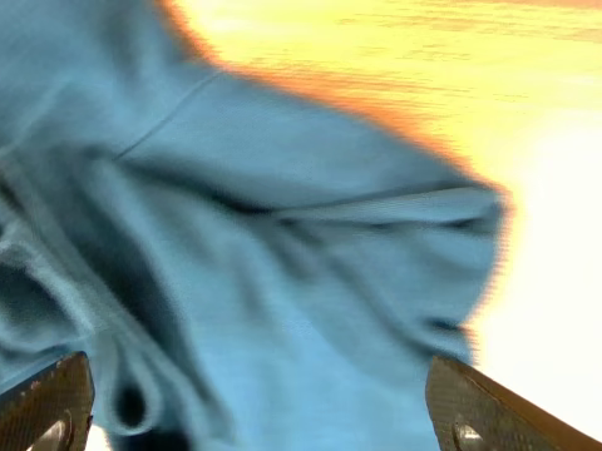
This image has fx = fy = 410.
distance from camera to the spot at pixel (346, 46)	0.188 m
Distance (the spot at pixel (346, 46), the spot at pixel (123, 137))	0.120 m
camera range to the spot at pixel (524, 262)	0.205 m
